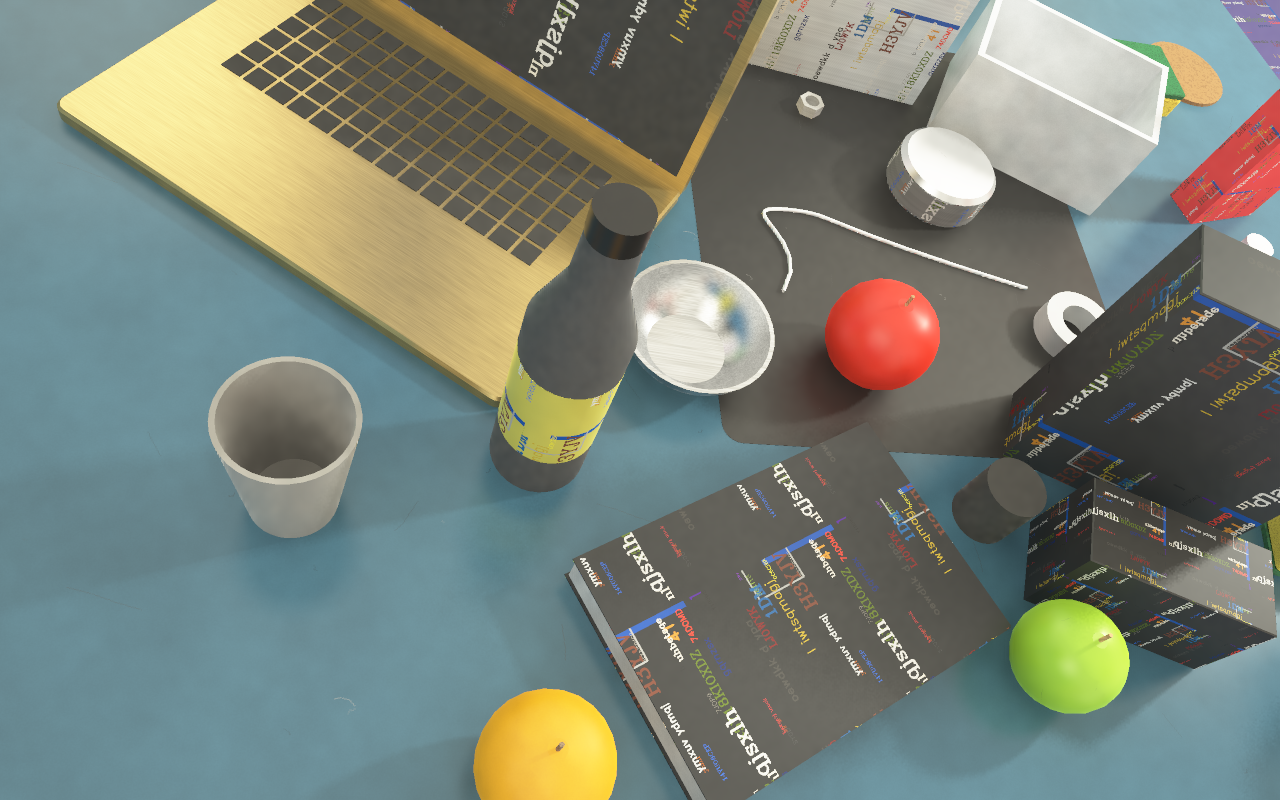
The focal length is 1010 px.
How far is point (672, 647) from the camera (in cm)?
56.4
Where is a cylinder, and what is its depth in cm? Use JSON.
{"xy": [999, 500], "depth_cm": 64.9}
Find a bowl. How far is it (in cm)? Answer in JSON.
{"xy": [700, 328], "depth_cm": 71.0}
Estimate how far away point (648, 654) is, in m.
0.56
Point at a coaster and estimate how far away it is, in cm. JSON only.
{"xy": [1193, 75], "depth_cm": 104.0}
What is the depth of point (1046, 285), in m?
0.83
